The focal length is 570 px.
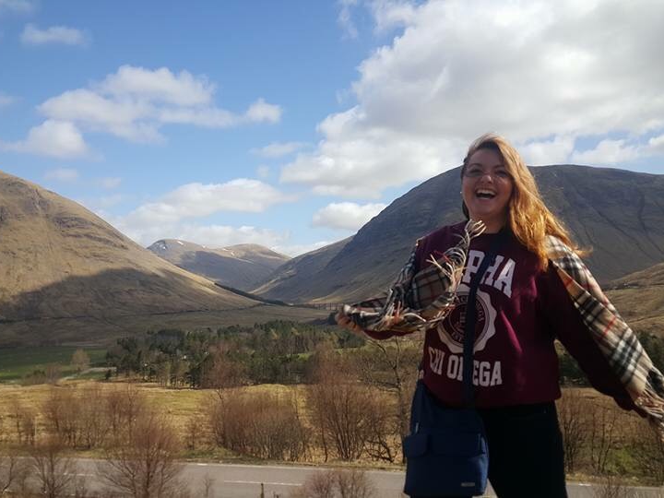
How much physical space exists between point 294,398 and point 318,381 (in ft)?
30.5

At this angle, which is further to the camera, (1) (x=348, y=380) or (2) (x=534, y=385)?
(1) (x=348, y=380)

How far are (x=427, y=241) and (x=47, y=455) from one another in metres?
32.1

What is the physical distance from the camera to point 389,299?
2459 millimetres

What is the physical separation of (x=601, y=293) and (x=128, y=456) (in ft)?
96.9

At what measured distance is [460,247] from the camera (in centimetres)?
251

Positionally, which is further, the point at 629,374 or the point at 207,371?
the point at 207,371

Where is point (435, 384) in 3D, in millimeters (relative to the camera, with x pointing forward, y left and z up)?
(2416, -443, -576)

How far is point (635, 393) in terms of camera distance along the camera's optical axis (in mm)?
2409

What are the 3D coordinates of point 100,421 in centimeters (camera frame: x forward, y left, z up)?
(4249, 1747, -1304)

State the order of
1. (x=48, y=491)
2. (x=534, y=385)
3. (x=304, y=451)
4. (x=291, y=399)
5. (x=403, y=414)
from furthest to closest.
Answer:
(x=291, y=399) > (x=304, y=451) > (x=403, y=414) > (x=48, y=491) > (x=534, y=385)

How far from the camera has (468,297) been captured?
7.92 ft

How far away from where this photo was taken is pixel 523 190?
8.61 feet

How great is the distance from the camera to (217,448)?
38500 mm

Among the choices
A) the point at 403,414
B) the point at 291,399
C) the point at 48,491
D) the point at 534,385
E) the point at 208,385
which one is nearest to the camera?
the point at 534,385

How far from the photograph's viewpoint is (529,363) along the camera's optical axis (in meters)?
2.37

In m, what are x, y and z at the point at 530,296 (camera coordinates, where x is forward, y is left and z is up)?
(2.45, -0.86, -0.21)

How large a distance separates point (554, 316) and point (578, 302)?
0.12 m

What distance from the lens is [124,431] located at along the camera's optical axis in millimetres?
38855

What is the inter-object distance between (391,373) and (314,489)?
22.3 metres

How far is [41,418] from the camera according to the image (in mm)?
49516

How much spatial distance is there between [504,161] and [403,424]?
3451cm

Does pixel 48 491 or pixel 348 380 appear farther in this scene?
pixel 348 380
